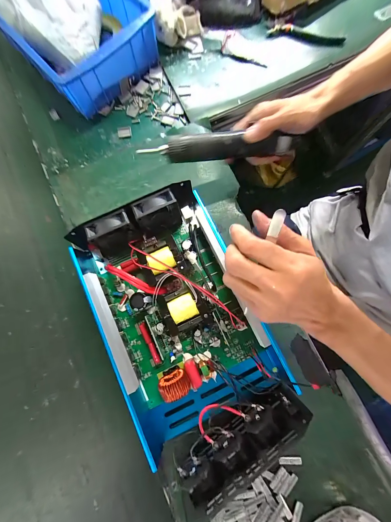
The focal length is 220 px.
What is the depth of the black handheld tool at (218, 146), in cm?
30.7
